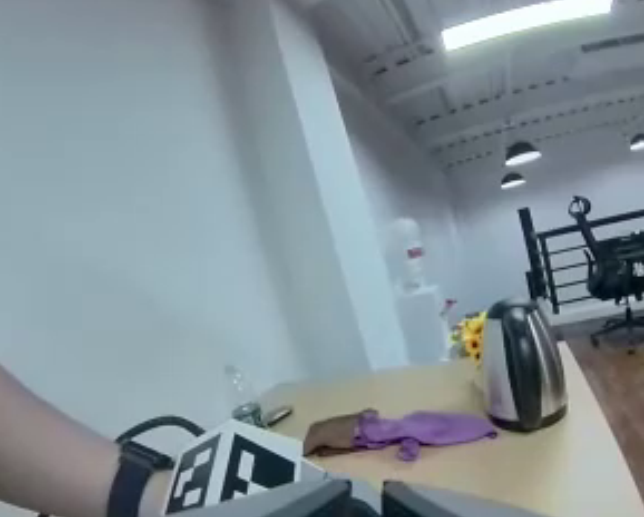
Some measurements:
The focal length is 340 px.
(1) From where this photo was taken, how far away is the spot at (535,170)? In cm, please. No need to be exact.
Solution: That's 466cm.
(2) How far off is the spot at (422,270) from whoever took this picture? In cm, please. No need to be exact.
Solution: Maybe 204cm.
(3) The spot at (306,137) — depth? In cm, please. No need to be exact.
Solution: It's 145cm away.
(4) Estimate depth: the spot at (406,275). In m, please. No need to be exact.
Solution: Roughly 2.03m from the viewpoint.
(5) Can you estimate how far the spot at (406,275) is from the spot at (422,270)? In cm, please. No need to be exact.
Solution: The distance is about 11cm.
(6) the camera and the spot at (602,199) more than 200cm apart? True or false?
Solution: true
